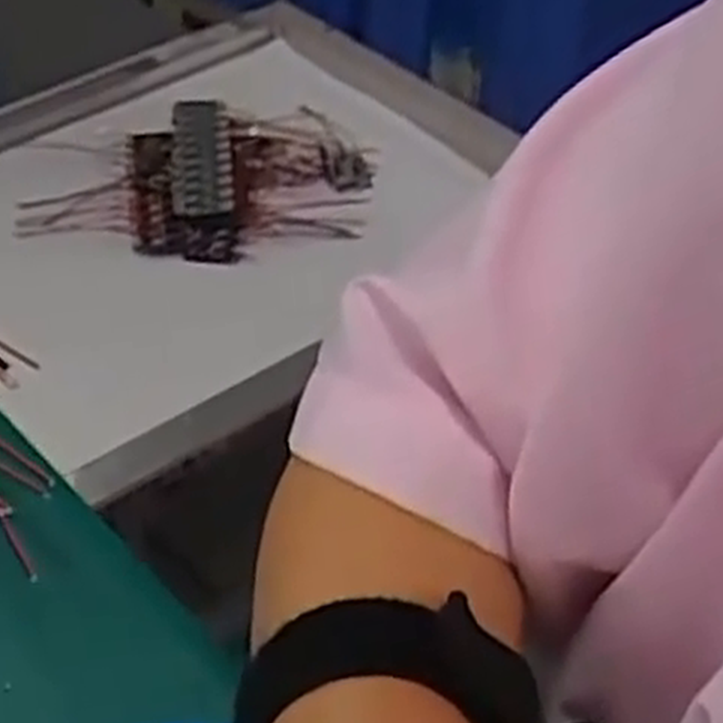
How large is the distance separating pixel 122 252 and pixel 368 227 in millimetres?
193

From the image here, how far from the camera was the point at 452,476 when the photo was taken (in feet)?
0.870

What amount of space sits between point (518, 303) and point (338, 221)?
696 millimetres

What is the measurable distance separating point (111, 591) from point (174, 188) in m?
0.639

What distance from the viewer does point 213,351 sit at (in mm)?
897

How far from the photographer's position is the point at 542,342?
0.258 meters

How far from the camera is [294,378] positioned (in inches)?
30.95

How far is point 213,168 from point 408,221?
0.160 m

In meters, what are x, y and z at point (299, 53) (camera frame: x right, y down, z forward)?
(-0.062, -0.282, 1.152)

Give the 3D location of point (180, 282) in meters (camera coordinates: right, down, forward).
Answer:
(-0.136, -0.058, 0.890)

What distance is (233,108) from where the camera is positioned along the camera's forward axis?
103.5cm

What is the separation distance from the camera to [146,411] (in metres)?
0.895

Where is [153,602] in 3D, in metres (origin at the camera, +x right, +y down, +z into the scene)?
(-0.061, 0.071, 0.341)

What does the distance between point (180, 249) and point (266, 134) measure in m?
0.167

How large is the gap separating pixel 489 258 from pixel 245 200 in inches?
26.76

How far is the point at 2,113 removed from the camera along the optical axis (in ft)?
3.363

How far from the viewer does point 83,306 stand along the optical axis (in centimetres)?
85.9

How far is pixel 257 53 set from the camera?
1.140m
